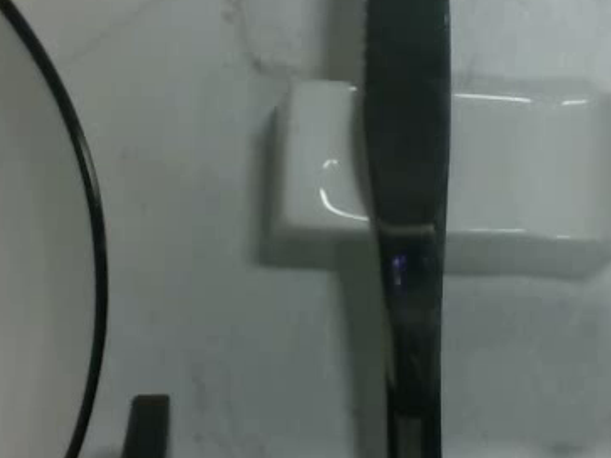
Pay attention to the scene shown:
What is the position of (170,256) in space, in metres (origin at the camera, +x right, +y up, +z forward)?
(-0.028, -0.006, 0.209)

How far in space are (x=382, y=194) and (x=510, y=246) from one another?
2.7 cm

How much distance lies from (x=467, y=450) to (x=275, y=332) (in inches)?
1.76

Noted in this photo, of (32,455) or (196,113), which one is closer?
(32,455)

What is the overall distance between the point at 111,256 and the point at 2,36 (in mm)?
49

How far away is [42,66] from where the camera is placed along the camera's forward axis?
191 millimetres

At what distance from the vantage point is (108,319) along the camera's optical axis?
0.206 metres

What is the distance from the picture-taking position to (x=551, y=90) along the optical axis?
0.219m

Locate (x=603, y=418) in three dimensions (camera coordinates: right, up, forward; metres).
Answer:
(0.059, -0.038, 0.210)

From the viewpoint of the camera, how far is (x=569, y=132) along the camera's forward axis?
20.3 centimetres

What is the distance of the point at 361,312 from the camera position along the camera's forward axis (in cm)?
21.0

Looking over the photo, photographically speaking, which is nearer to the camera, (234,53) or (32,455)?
(32,455)

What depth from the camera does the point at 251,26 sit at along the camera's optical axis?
0.714ft

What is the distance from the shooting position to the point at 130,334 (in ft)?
0.675

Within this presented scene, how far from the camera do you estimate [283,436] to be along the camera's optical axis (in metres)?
0.205

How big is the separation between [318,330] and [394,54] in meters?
0.058

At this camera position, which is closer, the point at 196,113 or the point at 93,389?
the point at 93,389

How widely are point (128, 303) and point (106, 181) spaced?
2.6cm

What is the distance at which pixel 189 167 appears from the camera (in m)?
0.212

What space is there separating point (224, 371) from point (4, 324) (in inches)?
1.79

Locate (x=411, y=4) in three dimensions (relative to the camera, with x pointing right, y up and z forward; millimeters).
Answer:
(21, 46, 210)
